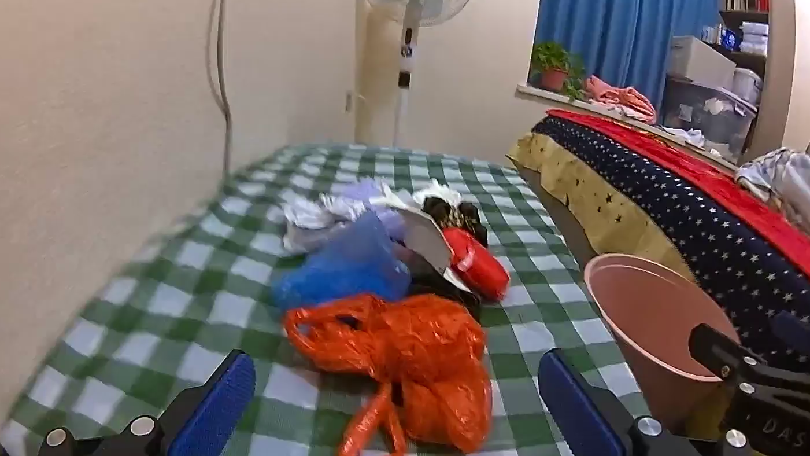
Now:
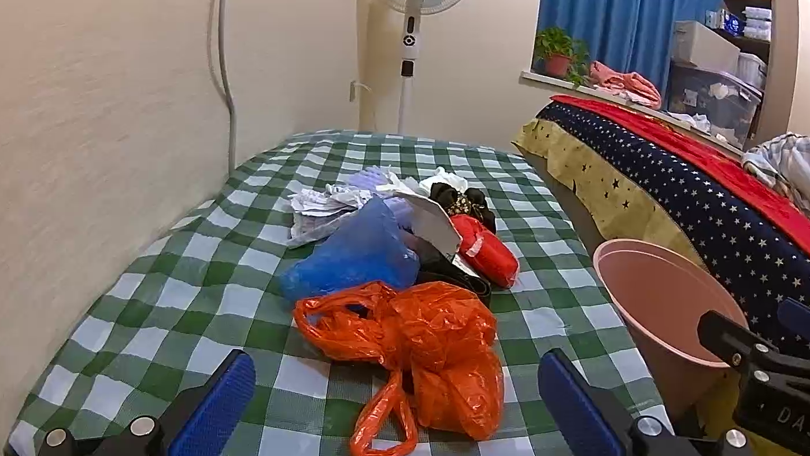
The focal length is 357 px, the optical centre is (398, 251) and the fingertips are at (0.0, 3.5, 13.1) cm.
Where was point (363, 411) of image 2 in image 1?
[352, 422]
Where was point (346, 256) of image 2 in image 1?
[339, 268]
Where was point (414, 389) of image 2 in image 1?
[403, 401]
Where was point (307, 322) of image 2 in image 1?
[298, 332]
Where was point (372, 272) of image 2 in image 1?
[363, 284]
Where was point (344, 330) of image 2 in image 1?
[334, 341]
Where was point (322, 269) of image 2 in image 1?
[314, 280]
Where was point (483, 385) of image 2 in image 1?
[471, 398]
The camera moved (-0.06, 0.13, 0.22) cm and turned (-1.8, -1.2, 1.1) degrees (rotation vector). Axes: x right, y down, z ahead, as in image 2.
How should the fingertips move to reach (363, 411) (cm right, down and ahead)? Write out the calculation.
In image 1: (352, 422)
Lens distortion: small
Without the rotation = (352, 422) rotated by (1.8, 1.2, -1.1) degrees = (363, 409)
Disparity in y = 409 - 411 = -2 px, too small to triangulate
Depth ≈ 17.7 cm
Right of the camera ≈ -1.9 cm
Down from the camera ≈ 8.6 cm
From the fingertips = (right, down, depth) - fingertips = (-1.9, 8.6, 17.7) - (0.0, 3.5, 13.1) = (-1.9, 5.1, 4.6) cm
If I closed now, would that point be between the fingertips? no
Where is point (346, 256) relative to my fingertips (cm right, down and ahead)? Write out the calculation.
In image 1: (339, 268)
Lens distortion: small
Without the rotation = (339, 268) rotated by (1.8, 1.2, -1.1) degrees = (347, 258)
Disparity in y = 258 - 256 = 2 px, too small to triangulate
Depth ≈ 23.8 cm
Right of the camera = (x - centre x) × depth / focal length = (346 - 398) × 23.8 / 357 = -3.5 cm
Down from the camera = (y - centre y) × depth / focal length = (256 - 251) × 23.8 / 357 = 0.3 cm
From the fingertips = (right, down, depth) - fingertips = (-3.5, 0.3, 23.8) - (0.0, 3.5, 13.1) = (-3.5, -3.2, 10.7) cm
If I closed now, would that point be between the fingertips? no
